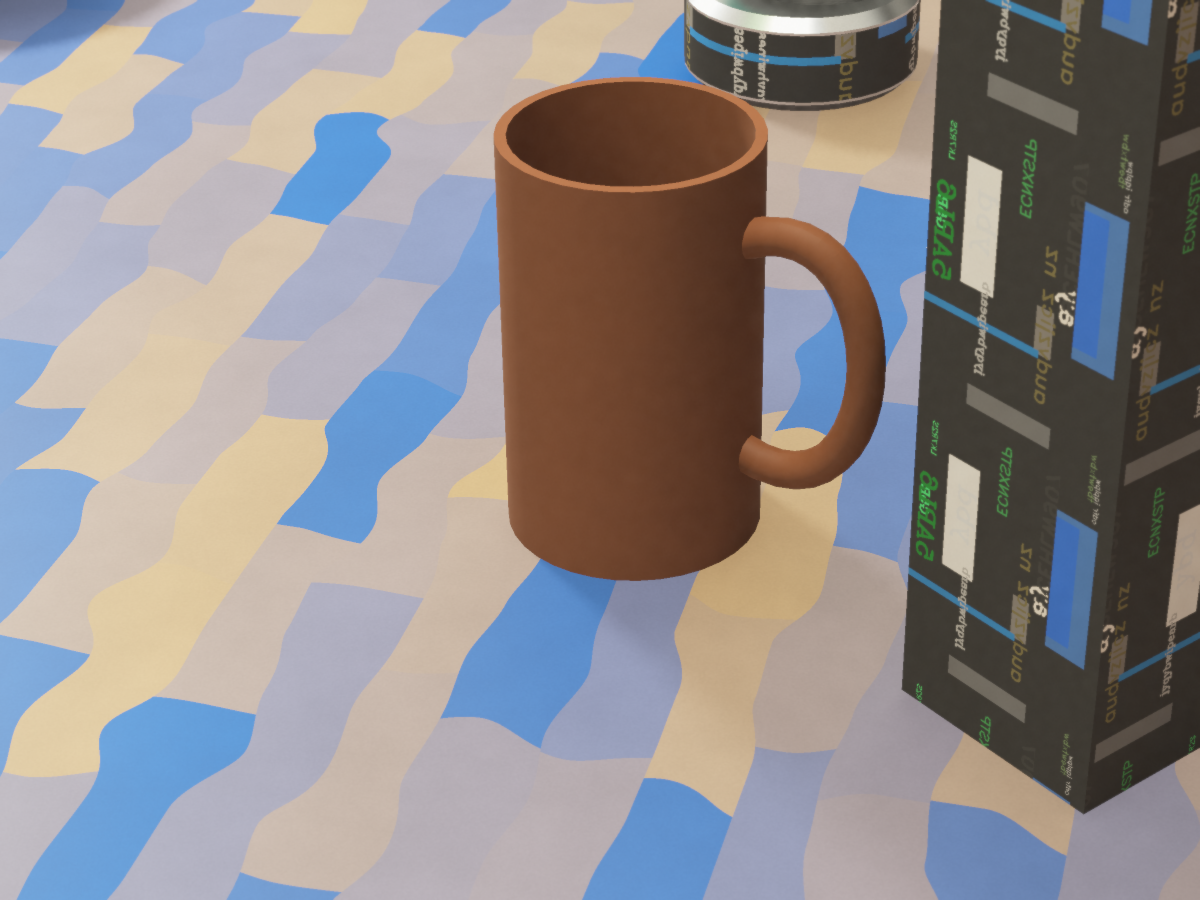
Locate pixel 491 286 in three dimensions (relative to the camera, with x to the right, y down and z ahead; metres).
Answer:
(-0.034, -0.051, 0.811)

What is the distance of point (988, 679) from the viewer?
60.0cm

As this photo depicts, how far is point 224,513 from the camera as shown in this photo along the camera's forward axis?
2.303 ft

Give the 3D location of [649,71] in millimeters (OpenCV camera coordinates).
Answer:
(18, -138, 951)

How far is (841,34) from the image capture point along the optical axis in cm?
90.1

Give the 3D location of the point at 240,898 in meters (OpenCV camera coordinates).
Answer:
(-0.079, 0.098, 0.569)

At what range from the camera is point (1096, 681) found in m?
0.569

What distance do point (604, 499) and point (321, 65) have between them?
35.4cm

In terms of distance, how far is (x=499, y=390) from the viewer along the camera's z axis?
756mm

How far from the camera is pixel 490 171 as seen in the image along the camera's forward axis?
0.881m

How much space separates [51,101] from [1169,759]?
0.509 m

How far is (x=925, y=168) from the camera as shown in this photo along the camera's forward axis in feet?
2.881

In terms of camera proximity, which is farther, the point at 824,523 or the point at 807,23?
the point at 807,23

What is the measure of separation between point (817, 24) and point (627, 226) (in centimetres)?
30.6

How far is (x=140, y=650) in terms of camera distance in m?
0.649

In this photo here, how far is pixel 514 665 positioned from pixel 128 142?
1.118ft

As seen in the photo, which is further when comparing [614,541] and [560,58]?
[560,58]

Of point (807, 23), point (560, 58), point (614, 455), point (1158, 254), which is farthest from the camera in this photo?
point (560, 58)

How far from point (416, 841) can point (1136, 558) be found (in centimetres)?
17.1

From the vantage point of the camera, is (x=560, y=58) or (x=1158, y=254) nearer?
(x=1158, y=254)

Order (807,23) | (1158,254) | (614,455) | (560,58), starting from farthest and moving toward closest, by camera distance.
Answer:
(560,58) → (807,23) → (614,455) → (1158,254)

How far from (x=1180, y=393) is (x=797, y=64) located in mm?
388

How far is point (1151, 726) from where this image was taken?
1.937 ft
